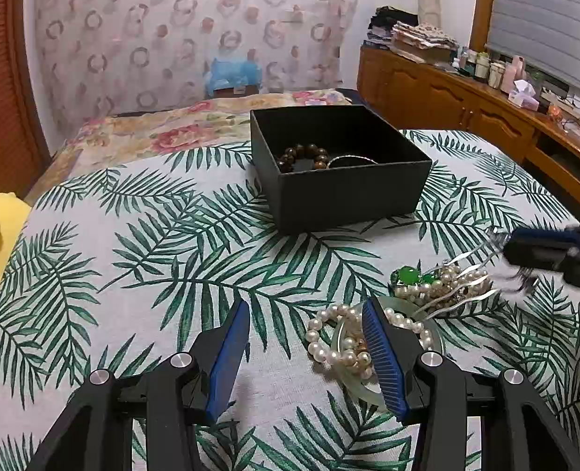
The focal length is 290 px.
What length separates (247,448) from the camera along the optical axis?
115 mm

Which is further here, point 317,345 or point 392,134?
point 392,134

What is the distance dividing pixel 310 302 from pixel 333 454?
9.7 cm

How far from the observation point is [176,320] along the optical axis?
167 millimetres

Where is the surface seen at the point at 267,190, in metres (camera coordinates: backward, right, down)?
(-0.237, -0.019, -0.037)

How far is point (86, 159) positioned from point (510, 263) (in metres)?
1.181

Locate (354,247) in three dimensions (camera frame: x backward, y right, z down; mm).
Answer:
(-217, 50, 9)

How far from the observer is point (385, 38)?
1635 millimetres

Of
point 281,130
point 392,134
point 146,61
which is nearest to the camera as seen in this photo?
point 392,134

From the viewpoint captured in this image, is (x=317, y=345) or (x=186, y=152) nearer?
(x=317, y=345)

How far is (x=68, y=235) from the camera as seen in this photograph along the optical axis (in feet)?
0.705

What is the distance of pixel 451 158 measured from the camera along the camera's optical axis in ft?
1.097

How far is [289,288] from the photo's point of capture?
18.9 cm

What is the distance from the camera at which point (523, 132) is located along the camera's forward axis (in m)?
0.888

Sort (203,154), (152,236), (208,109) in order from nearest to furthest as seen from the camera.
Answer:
(152,236) → (203,154) → (208,109)

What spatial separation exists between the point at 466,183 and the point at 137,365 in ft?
1.195

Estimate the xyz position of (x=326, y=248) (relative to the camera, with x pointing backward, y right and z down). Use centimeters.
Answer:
(-21.5, 2.7, 1.0)

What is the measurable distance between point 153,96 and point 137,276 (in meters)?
1.996

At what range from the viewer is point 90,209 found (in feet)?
0.798

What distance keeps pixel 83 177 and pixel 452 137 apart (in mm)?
536

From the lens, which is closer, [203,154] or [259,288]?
[259,288]

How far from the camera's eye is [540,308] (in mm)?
168

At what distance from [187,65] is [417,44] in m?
1.502
